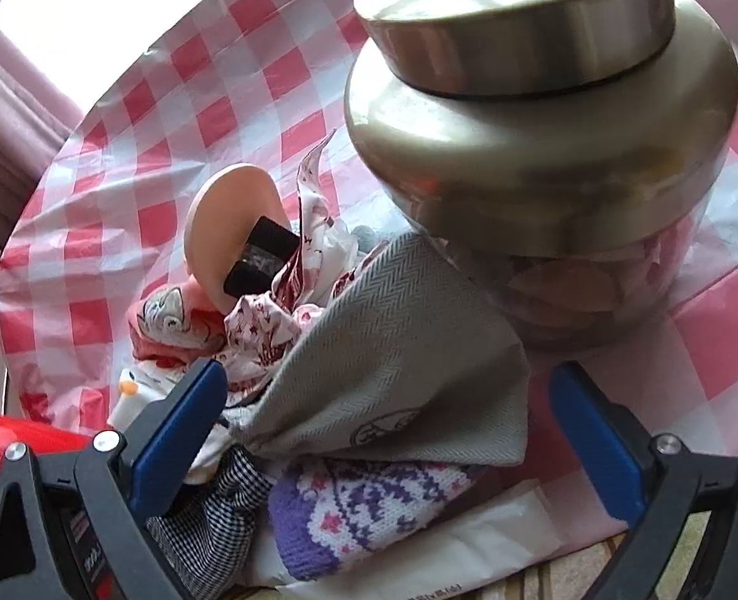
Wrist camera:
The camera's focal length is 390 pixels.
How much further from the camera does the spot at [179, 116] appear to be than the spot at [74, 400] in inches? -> ~3.4 in.
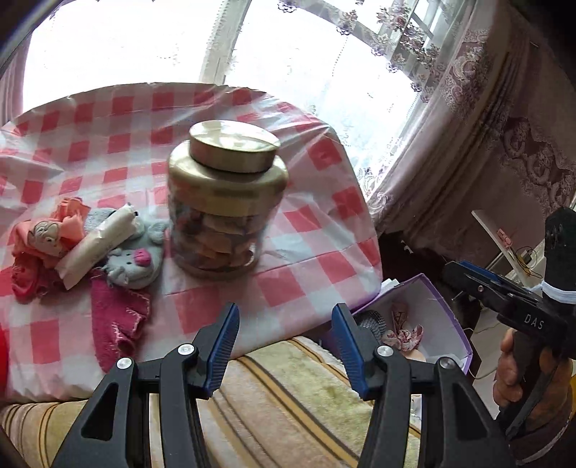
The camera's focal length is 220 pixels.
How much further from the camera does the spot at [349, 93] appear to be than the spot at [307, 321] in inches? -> ~17.5 in.
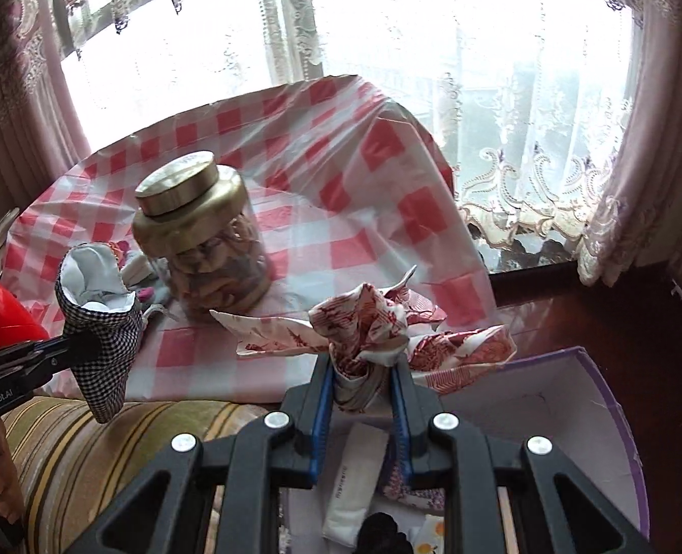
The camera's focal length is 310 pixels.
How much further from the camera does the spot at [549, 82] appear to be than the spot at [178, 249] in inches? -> ~13.5 in.
